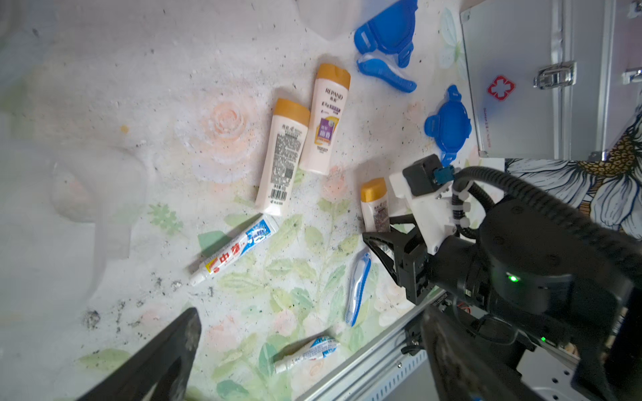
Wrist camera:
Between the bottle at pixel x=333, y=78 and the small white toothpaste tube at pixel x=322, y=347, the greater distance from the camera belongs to the small white toothpaste tube.
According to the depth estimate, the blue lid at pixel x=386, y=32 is 30.3 centimeters from the camera.
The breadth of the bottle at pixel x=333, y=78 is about 3.4 centimeters.
